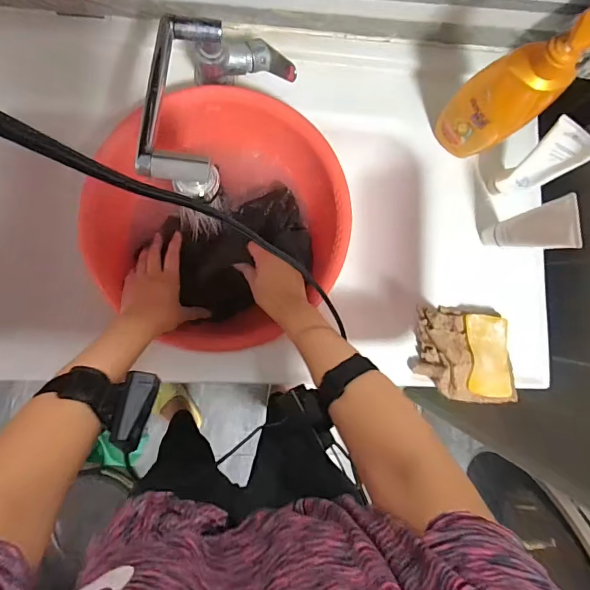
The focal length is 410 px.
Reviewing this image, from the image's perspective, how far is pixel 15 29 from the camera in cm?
51.5

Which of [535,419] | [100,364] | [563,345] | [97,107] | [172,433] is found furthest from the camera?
[172,433]

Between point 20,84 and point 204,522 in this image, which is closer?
point 204,522

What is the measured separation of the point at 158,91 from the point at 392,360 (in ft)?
1.562

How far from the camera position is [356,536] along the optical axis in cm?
32.8

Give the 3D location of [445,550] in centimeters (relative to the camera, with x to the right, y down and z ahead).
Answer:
(9.6, 16.1, 29.3)

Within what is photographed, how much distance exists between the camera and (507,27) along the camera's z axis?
0.528m

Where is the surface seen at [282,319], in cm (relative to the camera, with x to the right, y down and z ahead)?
(-1.6, 2.6, 49.2)

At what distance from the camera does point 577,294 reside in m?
0.686

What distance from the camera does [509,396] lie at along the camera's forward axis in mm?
585

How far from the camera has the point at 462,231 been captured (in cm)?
61.9

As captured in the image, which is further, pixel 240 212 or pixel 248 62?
pixel 240 212

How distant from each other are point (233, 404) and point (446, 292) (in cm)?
95.1

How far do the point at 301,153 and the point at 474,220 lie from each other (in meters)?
0.279

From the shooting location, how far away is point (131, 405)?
40.5cm

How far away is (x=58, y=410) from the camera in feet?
1.228

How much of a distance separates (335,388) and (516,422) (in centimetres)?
73.1

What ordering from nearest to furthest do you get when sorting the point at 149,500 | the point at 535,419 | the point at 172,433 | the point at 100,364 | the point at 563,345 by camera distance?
the point at 100,364
the point at 149,500
the point at 563,345
the point at 535,419
the point at 172,433

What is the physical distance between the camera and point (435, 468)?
370mm

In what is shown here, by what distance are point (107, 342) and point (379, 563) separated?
1.060 ft

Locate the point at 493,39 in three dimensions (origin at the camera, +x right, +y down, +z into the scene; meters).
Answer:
(0.281, -0.363, 0.547)

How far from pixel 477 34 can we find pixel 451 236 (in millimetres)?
285
